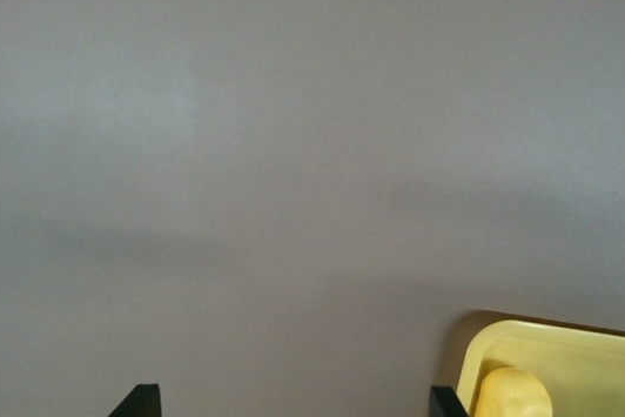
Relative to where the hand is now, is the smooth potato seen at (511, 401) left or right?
right
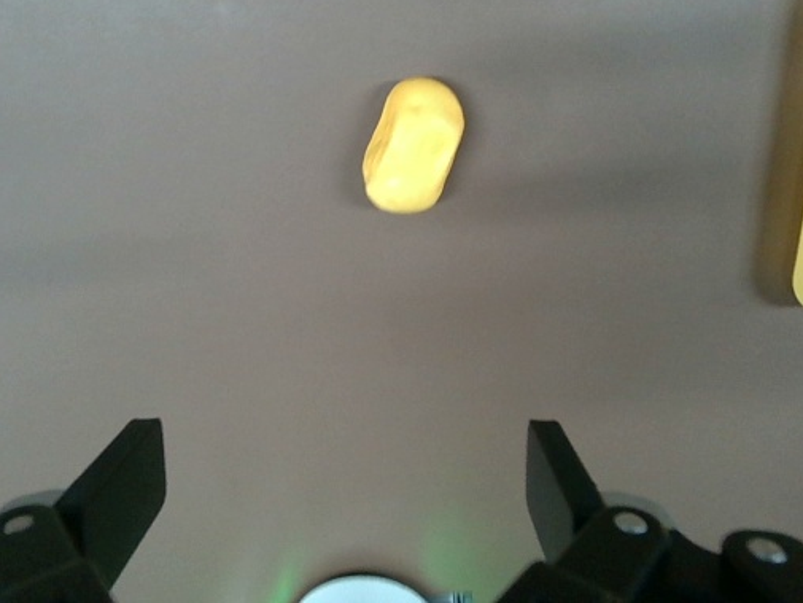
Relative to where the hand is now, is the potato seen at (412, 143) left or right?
right
